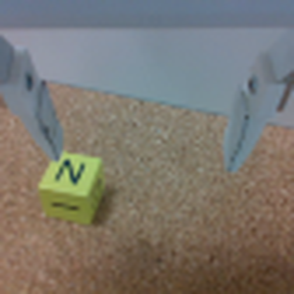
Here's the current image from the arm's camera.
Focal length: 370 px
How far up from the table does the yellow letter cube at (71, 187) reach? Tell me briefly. I'd say 1.4 inches.
